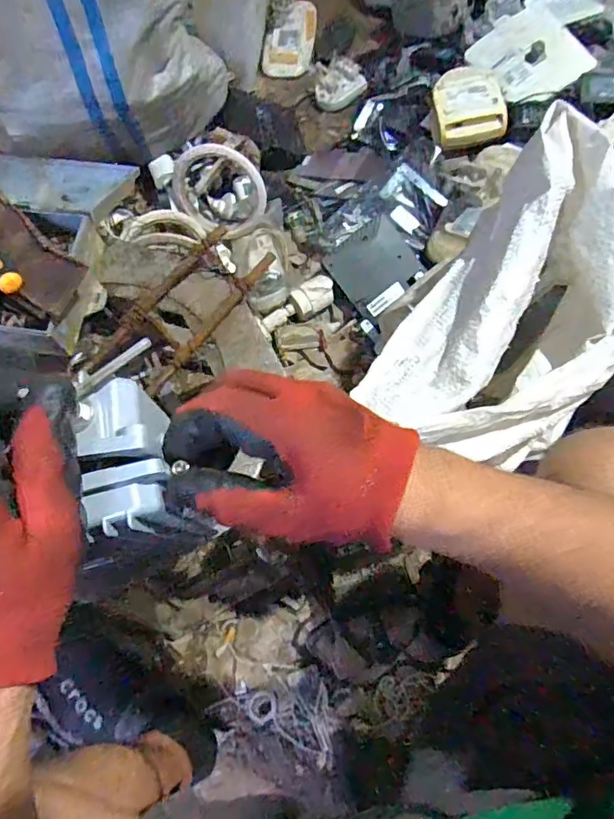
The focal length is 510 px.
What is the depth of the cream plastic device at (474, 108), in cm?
96.6
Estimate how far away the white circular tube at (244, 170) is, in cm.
92.9
